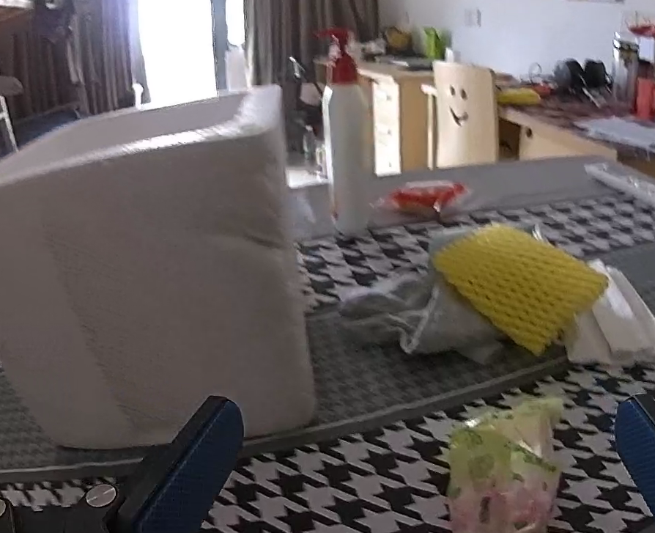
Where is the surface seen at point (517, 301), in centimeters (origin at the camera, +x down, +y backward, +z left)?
(2.2, -26.1, -11.6)

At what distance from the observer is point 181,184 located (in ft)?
0.554

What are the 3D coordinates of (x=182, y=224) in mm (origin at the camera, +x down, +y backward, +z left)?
(-16, -177, 60)

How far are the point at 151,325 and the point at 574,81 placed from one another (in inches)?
56.66

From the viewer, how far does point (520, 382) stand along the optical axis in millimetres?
251

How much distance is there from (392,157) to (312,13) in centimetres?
211.3

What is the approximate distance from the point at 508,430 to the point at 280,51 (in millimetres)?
3800

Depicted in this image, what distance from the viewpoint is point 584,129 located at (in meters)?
0.829

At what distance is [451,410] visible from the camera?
24.2 centimetres

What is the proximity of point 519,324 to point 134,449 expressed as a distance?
245 mm

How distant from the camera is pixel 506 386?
0.251 m

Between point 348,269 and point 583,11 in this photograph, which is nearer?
point 348,269

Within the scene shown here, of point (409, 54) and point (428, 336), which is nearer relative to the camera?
point (428, 336)

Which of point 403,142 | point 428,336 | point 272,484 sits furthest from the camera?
point 403,142

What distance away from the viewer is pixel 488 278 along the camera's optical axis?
0.925ft

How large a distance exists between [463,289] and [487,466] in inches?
5.30

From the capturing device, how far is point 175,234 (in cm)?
17.9

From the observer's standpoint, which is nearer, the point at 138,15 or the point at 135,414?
the point at 135,414

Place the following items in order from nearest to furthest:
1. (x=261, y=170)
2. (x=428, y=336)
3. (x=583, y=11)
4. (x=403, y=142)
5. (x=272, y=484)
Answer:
(x=261, y=170) < (x=272, y=484) < (x=428, y=336) < (x=583, y=11) < (x=403, y=142)

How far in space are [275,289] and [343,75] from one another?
27.1cm

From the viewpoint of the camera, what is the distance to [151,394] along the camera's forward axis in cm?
21.8

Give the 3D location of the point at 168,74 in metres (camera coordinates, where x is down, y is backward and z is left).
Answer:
(-1.620, -3.513, 1.455)

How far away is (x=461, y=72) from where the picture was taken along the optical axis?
3.818 ft
